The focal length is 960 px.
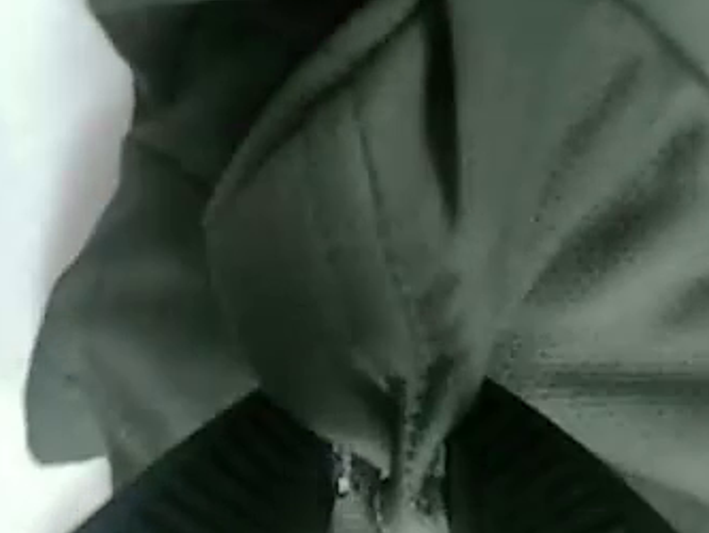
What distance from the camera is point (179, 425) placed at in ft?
0.457

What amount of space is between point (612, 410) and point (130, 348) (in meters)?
0.068

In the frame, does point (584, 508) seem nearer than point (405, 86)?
Yes

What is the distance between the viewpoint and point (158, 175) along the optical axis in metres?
0.126

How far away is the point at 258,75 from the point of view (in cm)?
12.0

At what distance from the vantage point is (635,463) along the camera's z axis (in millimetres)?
139

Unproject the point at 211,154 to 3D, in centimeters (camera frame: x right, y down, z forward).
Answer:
(-1.8, -1.4, 12.4)

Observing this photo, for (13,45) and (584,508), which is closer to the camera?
(584,508)

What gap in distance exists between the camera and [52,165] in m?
0.129

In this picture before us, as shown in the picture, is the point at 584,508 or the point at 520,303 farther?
the point at 520,303

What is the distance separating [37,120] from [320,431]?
54 millimetres

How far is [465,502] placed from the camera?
0.103 metres

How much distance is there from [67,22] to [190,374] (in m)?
0.048

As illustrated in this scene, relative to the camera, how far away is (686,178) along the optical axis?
12.4cm

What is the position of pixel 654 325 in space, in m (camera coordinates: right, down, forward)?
(0.042, 0.008, 0.132)

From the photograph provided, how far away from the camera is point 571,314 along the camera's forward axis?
0.431 ft

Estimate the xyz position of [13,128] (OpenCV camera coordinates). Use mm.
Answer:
(-43, -18, 128)

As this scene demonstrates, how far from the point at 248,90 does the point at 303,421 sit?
41 millimetres

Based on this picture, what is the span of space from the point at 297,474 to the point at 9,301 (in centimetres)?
5.5

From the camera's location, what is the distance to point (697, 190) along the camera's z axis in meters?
0.124

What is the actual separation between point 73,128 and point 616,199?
0.071 metres
